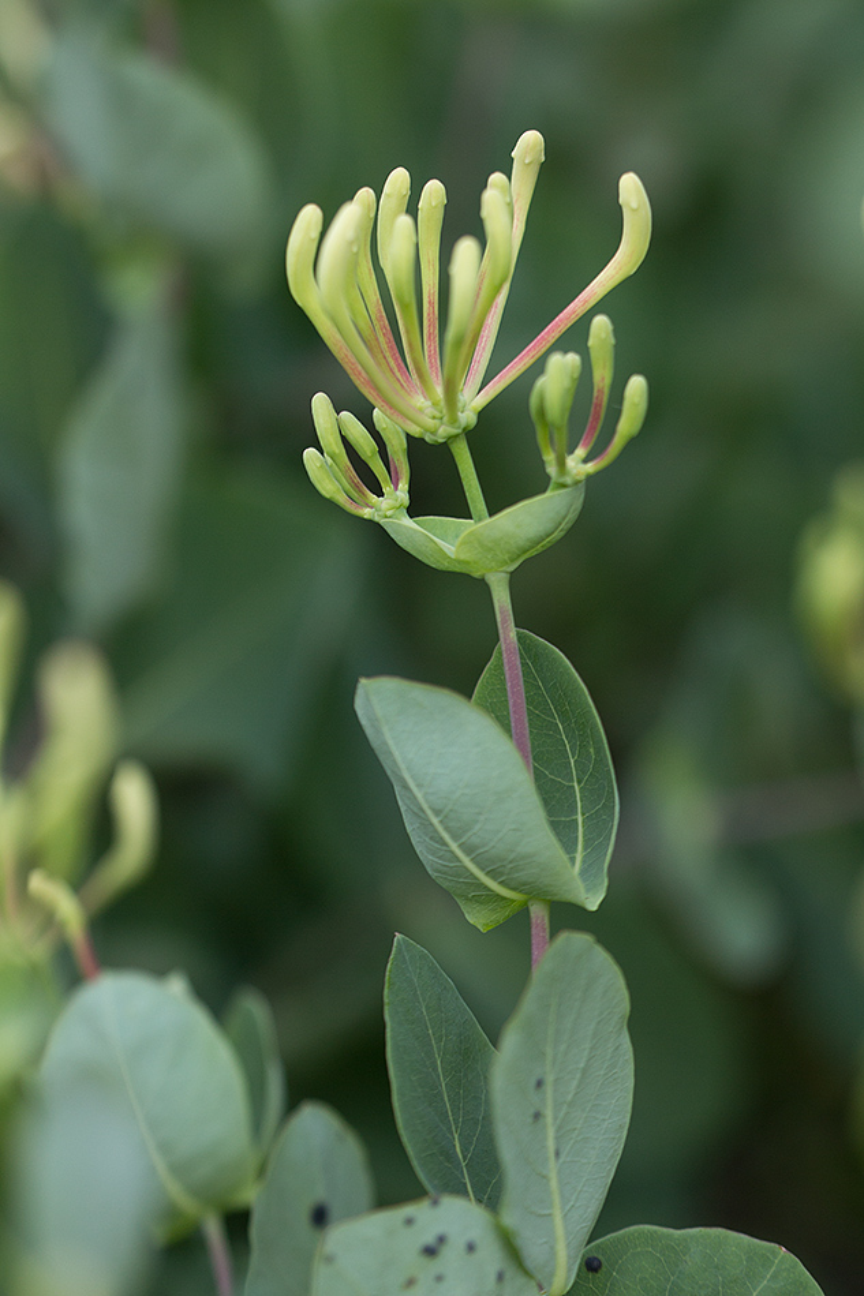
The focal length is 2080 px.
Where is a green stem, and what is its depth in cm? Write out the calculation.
Position in the image: (505, 658)
Edge pixels: (460, 433), (542, 956)
Span in pixels = sqrt((542 - 460)^2 + (956 - 433)^2) = 529 px
Physical span: about 7.4 cm
Distance from the camera = focal length * physical span / span in pixels = 2080 * 7.4 / 529 = 29.1 cm
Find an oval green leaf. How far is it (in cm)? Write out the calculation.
Position in the image: (564, 756)
Edge pixels: (517, 630), (605, 892)
Span in pixels = sqrt((605 - 517)^2 + (892 - 630)^2) = 276 px
Physical span: about 4.1 cm
Distance from the camera = focal length * physical span / span in pixels = 2080 * 4.1 / 276 = 30.9 cm
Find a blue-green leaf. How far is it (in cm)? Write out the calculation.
Position in the image: (438, 1078)
Edge pixels: (403, 936), (471, 1198)
Span in pixels = sqrt((471 - 403)^2 + (1198 - 936)^2) = 271 px
Physical span: about 4.0 cm
Distance from the camera = focal length * physical span / span in pixels = 2080 * 4.0 / 271 = 30.7 cm
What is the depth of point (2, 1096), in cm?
33.9
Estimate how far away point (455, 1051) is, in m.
0.306
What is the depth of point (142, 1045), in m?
0.318
